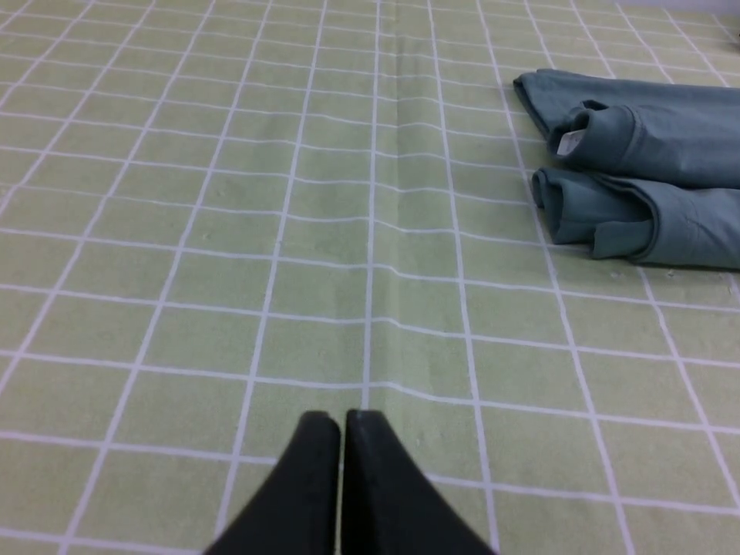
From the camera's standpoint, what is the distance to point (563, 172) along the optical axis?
0.41 m

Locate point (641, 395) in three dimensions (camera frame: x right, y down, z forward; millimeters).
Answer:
(116, 51, 306)

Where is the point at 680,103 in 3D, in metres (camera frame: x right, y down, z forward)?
(0.224, -0.126, 0.522)

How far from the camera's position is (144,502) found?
23.8 cm

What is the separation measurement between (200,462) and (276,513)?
0.18m

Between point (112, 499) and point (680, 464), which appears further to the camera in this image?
point (680, 464)

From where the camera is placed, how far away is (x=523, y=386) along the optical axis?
0.30m

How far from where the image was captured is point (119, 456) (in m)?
0.25

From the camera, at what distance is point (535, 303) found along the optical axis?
345 millimetres

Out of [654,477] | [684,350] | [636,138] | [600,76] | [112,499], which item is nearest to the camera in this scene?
[112,499]

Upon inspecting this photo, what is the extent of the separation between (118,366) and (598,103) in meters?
0.35

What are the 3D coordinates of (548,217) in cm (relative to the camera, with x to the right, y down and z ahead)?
(9.9, -3.3, 39.6)

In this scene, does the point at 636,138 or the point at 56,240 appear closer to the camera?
the point at 56,240

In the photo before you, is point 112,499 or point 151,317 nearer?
point 112,499

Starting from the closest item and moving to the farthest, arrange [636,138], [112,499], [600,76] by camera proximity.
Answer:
[112,499], [636,138], [600,76]

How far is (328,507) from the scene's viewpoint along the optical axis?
0.273 ft

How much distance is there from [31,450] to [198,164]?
0.674 feet

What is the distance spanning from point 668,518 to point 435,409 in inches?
3.63

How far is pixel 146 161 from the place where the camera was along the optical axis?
40.2 cm

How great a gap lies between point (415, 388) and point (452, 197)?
15.2 cm

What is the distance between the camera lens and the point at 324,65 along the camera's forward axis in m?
0.53

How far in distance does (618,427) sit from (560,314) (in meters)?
0.07

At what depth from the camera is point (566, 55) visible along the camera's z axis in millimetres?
599
